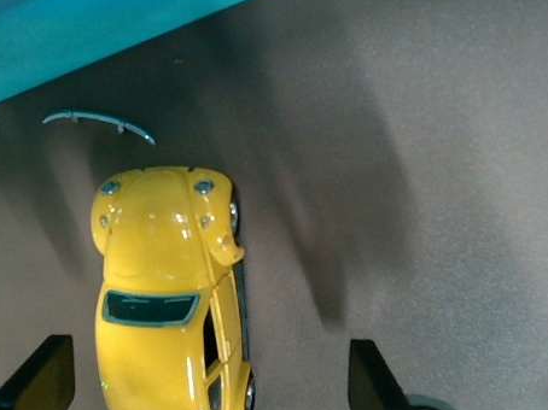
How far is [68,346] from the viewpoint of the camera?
14.7 cm

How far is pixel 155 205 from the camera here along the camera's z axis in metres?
0.143

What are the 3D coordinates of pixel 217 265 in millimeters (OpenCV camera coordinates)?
(-18, 19, 150)

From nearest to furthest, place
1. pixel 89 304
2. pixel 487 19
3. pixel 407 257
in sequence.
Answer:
1. pixel 487 19
2. pixel 407 257
3. pixel 89 304

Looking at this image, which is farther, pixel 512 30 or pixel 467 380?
pixel 467 380

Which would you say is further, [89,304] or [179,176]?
[89,304]

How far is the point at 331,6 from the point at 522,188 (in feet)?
0.261

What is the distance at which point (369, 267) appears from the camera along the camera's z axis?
159 mm

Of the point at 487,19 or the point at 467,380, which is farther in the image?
the point at 467,380

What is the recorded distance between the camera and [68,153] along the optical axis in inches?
6.38

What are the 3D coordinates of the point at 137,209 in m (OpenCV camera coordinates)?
(-0.043, 0.001, 0.144)

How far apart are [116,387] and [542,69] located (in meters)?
0.157

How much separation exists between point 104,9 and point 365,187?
0.095 m

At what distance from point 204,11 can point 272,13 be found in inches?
0.82

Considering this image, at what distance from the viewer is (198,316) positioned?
0.140 m

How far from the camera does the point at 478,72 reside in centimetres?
13.8

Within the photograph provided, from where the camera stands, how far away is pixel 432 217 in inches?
5.98

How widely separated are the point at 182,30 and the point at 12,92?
60 millimetres

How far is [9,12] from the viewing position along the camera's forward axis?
0.223 ft

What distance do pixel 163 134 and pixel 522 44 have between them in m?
0.112

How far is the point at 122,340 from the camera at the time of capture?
0.139m

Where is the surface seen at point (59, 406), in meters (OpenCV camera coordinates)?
(-0.066, 0.062, 0.141)

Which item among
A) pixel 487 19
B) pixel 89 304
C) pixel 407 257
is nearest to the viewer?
pixel 487 19
